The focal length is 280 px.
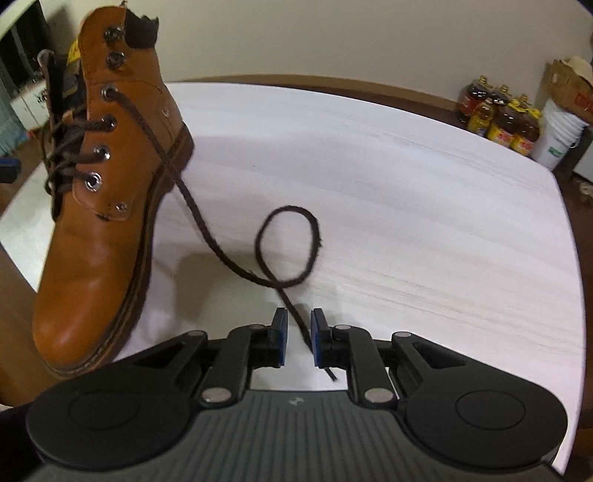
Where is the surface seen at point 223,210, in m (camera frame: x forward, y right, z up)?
(0.242, -0.068, 0.041)

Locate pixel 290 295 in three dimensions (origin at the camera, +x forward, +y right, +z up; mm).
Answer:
(203, -7, -29)

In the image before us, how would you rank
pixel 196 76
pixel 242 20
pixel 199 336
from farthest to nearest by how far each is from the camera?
pixel 196 76, pixel 242 20, pixel 199 336

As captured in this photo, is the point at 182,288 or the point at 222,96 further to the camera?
the point at 222,96

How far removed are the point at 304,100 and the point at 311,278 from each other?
261 mm

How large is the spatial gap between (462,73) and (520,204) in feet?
5.019

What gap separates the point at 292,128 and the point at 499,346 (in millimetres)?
309

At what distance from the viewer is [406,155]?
0.927ft

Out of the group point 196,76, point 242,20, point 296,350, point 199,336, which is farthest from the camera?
point 196,76

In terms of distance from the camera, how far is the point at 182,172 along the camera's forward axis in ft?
0.881

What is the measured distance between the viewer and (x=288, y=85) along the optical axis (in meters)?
1.598

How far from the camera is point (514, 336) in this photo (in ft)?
0.579

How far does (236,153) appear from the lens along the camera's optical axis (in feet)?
0.920

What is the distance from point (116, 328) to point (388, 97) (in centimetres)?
184.7

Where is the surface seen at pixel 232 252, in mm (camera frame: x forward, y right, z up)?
(221, -54, 2)

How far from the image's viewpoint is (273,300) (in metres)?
0.201

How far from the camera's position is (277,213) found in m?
0.240

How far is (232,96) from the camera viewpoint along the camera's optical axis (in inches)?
13.56

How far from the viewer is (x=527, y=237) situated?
22.8cm

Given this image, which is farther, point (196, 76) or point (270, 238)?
point (196, 76)

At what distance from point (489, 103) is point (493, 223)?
1.484 meters

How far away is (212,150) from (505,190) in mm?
350
